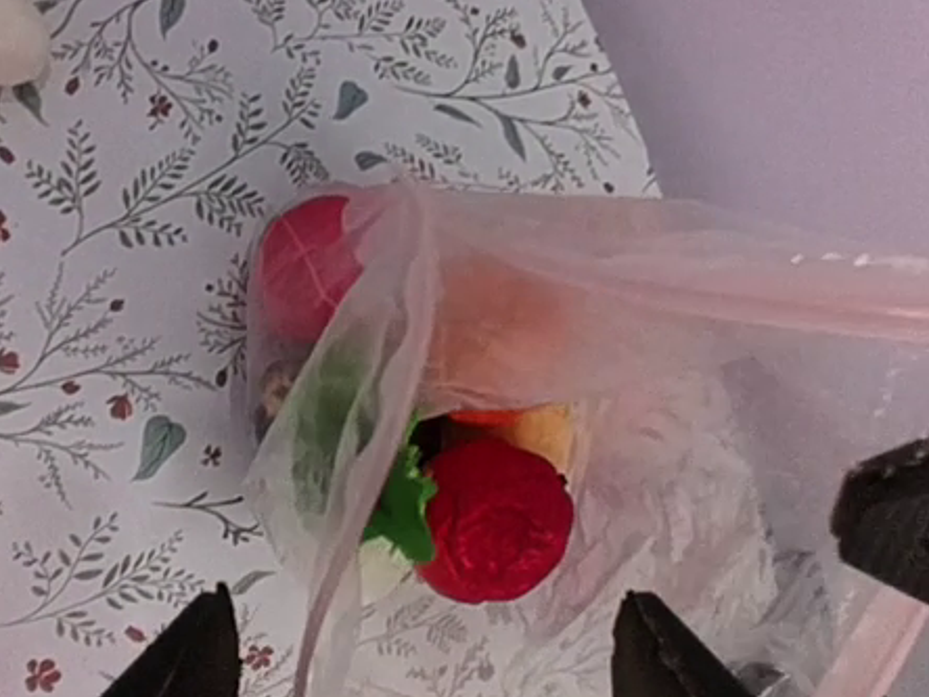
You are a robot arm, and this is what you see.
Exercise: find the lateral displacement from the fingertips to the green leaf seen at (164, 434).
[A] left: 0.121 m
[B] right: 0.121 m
[A] left: 0.121 m
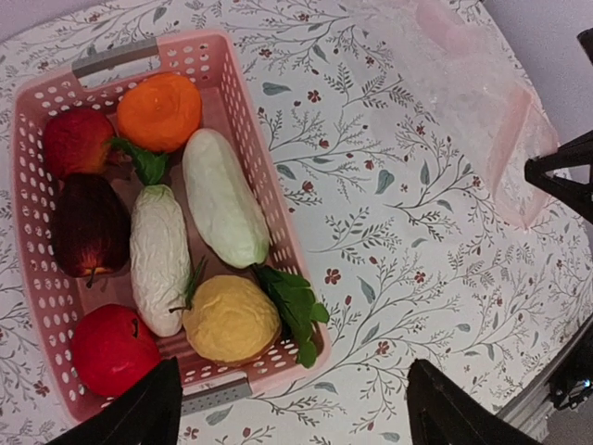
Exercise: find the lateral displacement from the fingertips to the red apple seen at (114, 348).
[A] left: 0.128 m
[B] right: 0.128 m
[A] left: 0.128 m
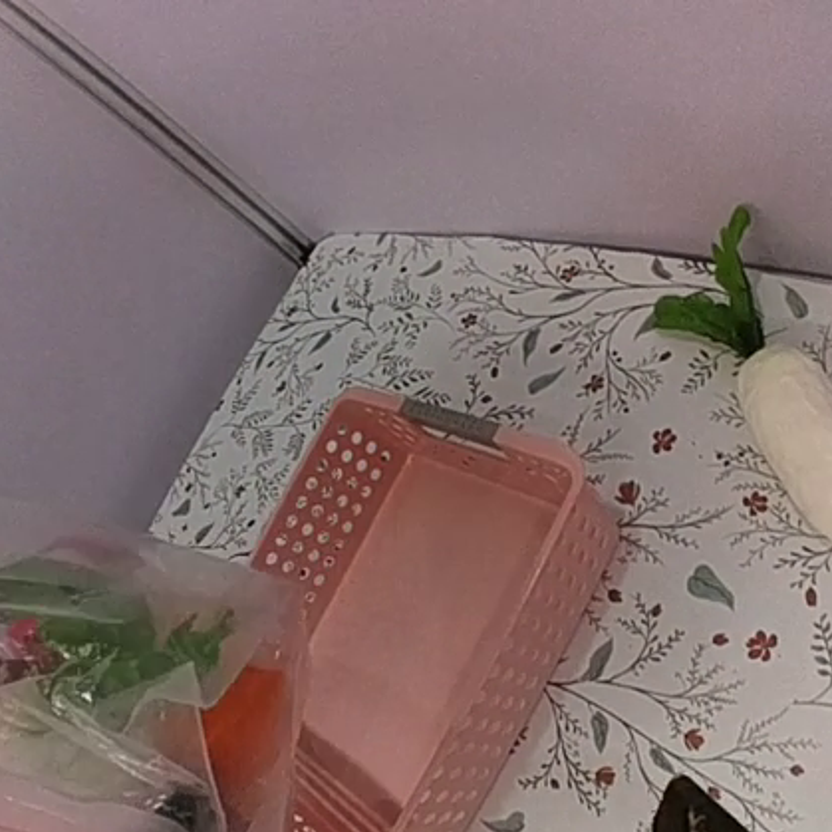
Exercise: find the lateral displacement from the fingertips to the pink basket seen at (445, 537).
right: 0.012 m
